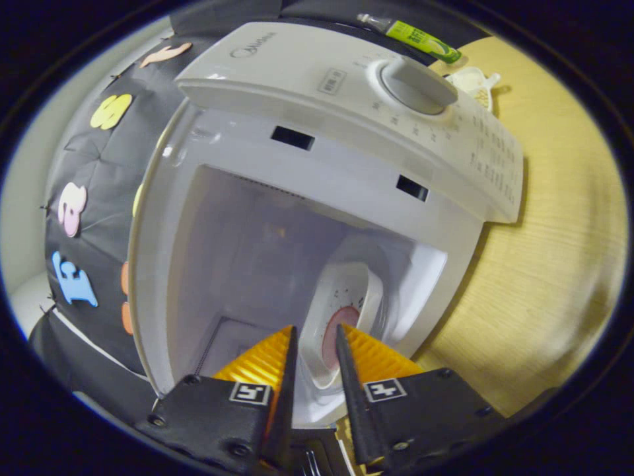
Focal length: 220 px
what is distance of the spot at (277, 273) to the camera
Answer: 44.4cm
How far does the camera sit from the spot at (385, 170)?
Answer: 11.1cm
Work out how far the spot at (236, 107) is from the camera's viewpoint.
Answer: 8.2cm
what is the distance from camera to the spot at (259, 309) minus the distance to the spot at (163, 328)
Answer: 32.5cm
What's the camera depth reading for the spot at (384, 301)?
Answer: 18.0cm
Any idea how far the spot at (236, 107) is from the spot at (259, 309)?
Answer: 44.3cm
So how far away from us is the spot at (227, 112) in this picture?
Answer: 8.6cm
